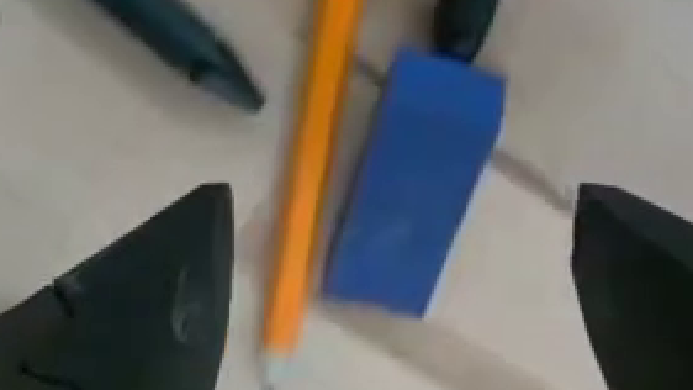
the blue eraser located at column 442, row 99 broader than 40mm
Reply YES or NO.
NO
